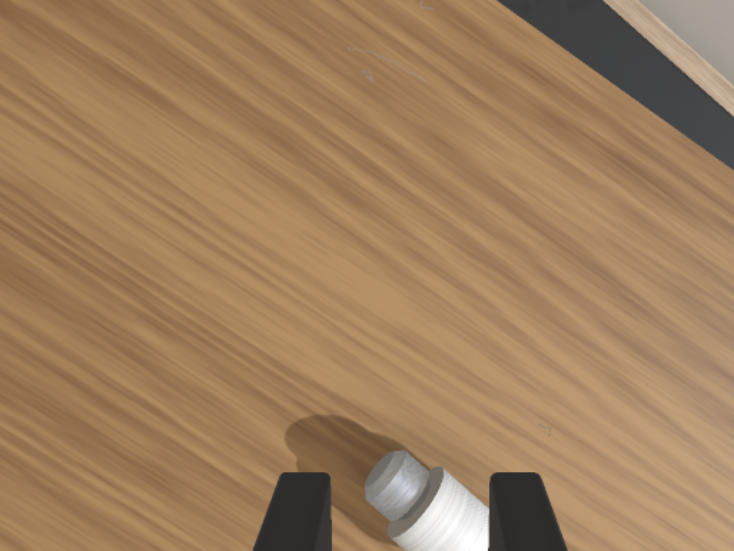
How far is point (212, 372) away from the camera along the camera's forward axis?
0.685 ft

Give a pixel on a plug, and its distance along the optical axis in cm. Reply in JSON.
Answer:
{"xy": [432, 518], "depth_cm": 18.8}

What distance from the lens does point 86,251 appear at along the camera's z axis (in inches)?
8.10

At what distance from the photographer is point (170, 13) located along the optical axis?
202mm

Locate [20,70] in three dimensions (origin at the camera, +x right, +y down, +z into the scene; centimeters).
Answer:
(-10.0, -6.0, 20.2)

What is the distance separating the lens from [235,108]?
0.668 ft

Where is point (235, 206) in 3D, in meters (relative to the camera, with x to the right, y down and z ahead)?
(-0.039, -0.021, 0.206)

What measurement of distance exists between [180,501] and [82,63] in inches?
5.19

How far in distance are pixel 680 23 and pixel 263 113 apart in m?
0.796

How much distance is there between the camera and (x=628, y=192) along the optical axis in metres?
0.207

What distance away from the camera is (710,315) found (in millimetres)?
210

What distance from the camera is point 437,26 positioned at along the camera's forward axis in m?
0.203

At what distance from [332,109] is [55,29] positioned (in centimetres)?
8.3

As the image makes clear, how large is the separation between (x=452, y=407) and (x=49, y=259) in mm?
127

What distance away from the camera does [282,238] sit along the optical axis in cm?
20.6
